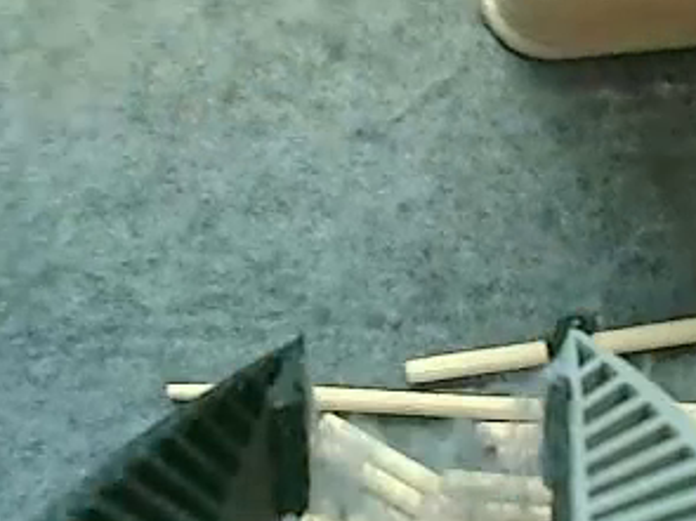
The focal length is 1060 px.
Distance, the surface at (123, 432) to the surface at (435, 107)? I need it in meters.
~0.115 meters.
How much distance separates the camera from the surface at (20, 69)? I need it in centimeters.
~28.8 centimeters.
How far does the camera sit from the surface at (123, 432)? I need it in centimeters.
~26.3 centimeters.
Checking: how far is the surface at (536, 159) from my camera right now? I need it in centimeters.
~27.7 centimeters.
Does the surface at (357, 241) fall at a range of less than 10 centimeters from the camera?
No.
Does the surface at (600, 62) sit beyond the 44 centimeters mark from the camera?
No.
